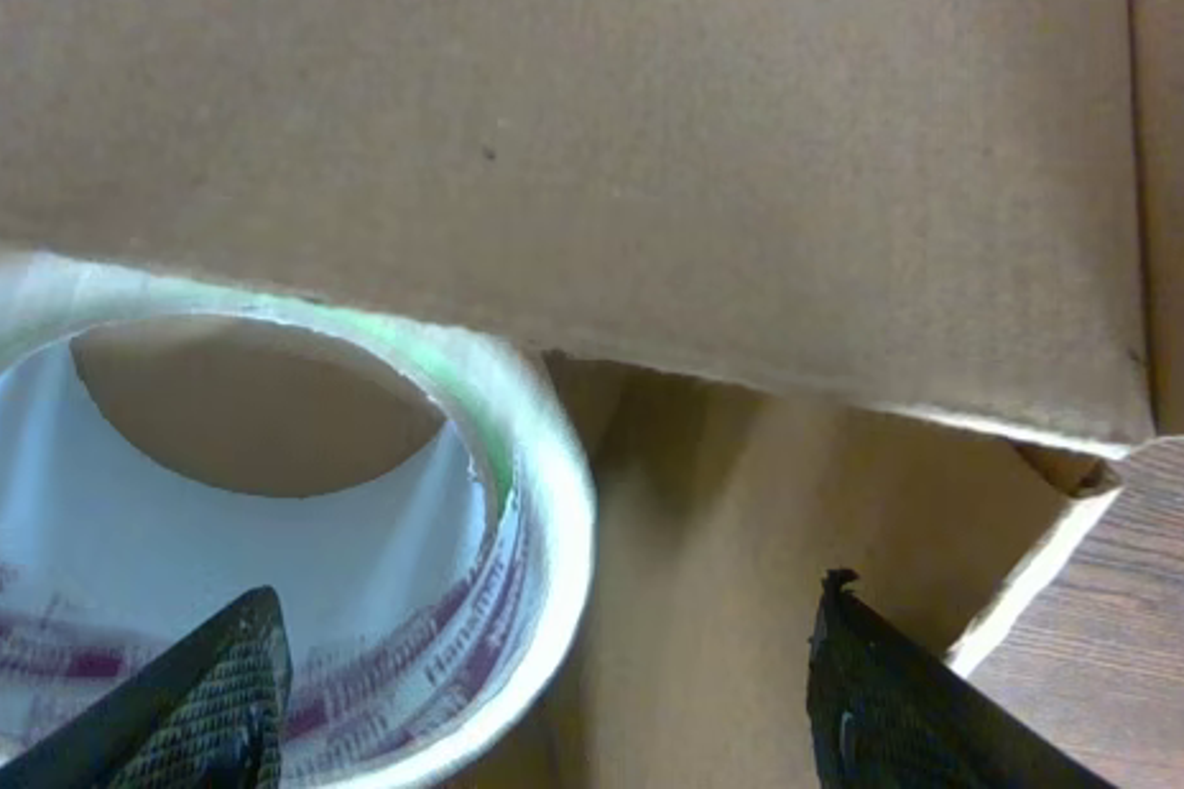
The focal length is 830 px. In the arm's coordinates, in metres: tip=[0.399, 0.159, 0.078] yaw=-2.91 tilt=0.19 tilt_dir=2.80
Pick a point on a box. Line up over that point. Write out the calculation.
Box: pixel (896, 139)
Where the gripper would land: (536, 564)
Gap right in the picture ≈ 0.030 m
Gap up in the picture ≈ 0.057 m
Picture right, in the arm's axes = (cos(yaw), sin(yaw)) = (cos(-2.91), sin(-2.91)) = (-0.973, -0.230)
Picture up, in the arm's axes = (-sin(yaw), cos(yaw)) = (0.230, -0.973)
Move = gap right × picture right + gap up × picture up = 0.030 × (-0.973, -0.230) + 0.057 × (0.230, -0.973) = (-0.016, -0.062) m
Goal = tip + move = (0.399, 0.159) + (-0.016, -0.062) = (0.383, 0.097) m
Distance to move = √((-0.016)² + (-0.062)²) = 0.064 m
Lined up already (within 0.02 m)? 0.064 ≥ 0.02, so no
